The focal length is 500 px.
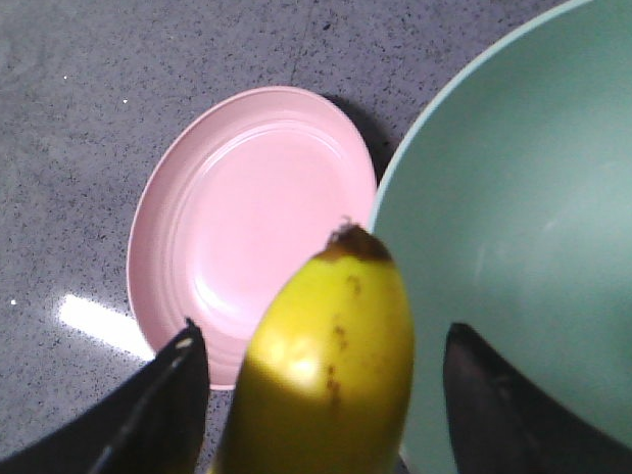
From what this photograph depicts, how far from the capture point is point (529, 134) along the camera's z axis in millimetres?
212

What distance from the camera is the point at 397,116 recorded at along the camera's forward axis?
1.002 feet

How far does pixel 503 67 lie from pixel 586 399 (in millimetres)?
135

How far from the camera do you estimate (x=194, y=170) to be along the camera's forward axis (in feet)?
1.236

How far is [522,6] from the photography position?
0.283 metres

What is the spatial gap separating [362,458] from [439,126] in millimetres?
138

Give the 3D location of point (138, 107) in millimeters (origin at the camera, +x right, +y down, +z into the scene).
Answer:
(-157, -114, 444)

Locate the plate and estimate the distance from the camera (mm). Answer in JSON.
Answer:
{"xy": [246, 225], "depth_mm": 338}

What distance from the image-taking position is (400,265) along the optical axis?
0.208m

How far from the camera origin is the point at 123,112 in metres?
0.453

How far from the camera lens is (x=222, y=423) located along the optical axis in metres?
0.300

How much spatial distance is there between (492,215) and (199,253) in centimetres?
20.6

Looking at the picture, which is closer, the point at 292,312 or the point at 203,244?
the point at 292,312

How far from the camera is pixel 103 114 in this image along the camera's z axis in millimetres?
469

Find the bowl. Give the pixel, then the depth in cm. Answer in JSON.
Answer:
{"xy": [521, 225], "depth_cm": 22.9}

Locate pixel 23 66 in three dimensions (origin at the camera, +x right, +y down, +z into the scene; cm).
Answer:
(-33.8, -19.7, 58.1)

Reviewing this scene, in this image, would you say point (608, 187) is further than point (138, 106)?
No

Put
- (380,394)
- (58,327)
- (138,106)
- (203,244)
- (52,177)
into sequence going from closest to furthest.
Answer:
(380,394) < (203,244) < (58,327) < (138,106) < (52,177)

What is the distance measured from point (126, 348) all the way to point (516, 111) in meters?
0.303
